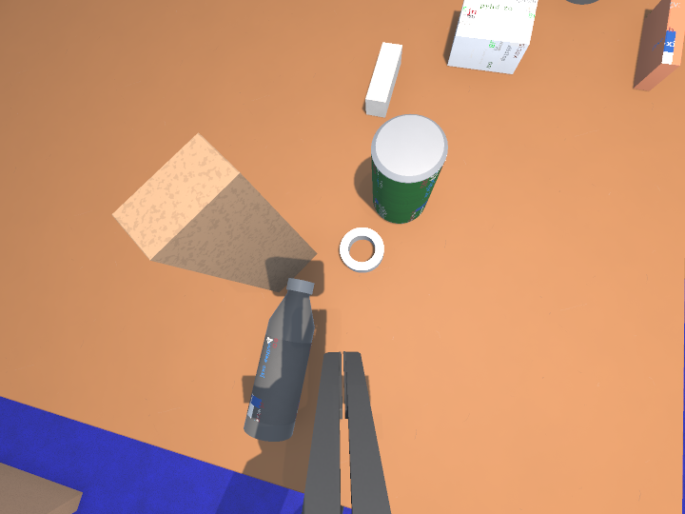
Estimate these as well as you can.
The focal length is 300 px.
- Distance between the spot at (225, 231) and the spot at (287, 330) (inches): 6
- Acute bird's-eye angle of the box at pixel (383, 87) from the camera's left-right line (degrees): 74
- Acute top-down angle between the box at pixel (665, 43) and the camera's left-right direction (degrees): 73
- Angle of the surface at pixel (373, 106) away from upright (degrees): 0
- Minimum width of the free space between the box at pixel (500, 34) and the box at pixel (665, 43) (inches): 6
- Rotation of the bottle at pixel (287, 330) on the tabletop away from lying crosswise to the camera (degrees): 79
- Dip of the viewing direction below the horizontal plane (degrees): 77
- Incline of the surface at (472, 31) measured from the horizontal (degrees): 1
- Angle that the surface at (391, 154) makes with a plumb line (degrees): 90
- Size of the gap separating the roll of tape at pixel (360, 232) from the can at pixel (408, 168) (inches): 1
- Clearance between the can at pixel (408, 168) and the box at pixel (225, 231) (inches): 4
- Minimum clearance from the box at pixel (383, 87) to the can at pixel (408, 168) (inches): 3
